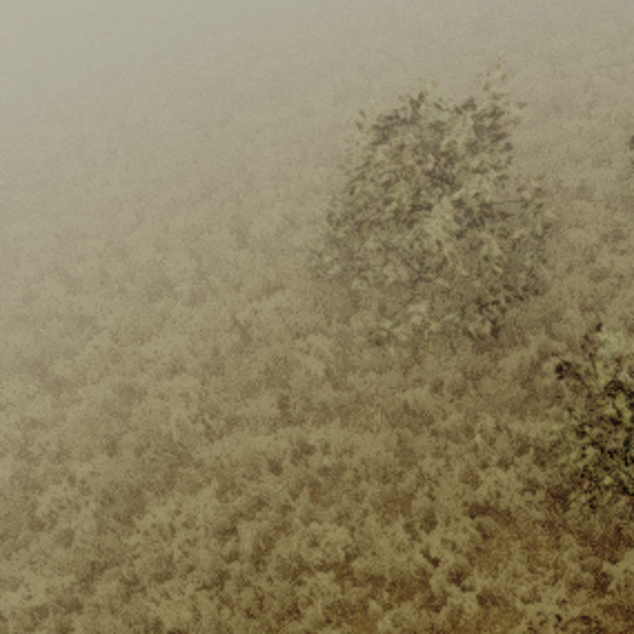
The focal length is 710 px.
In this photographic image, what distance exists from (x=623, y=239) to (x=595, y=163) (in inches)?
91.9

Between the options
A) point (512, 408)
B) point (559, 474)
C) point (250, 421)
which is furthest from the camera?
point (250, 421)

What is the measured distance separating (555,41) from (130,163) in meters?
10.6

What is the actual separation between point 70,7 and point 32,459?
26.2m

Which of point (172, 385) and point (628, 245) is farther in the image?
point (628, 245)

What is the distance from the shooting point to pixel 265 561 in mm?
7834

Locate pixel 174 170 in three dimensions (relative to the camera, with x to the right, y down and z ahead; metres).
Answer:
(-3.15, -3.34, 16.21)

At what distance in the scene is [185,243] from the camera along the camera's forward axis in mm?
13405

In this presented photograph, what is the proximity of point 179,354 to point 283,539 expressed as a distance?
13.1 feet

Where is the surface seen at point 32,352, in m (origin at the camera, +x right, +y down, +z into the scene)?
(-4.40, 0.53, 11.53)

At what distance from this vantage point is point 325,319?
11372mm

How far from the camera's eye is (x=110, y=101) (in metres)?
19.8

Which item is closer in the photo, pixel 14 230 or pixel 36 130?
pixel 14 230

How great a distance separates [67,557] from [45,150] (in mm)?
13841

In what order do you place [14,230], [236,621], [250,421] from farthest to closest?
1. [14,230]
2. [250,421]
3. [236,621]

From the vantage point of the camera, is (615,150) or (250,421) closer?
(250,421)

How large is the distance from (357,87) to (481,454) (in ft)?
37.4

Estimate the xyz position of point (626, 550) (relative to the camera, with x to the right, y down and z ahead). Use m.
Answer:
(3.20, 2.39, 7.19)

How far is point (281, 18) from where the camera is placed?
23655mm

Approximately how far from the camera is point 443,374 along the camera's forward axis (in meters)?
9.42

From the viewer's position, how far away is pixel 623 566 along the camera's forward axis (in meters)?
6.59

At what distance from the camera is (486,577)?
24.2ft

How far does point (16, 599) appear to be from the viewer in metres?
8.15
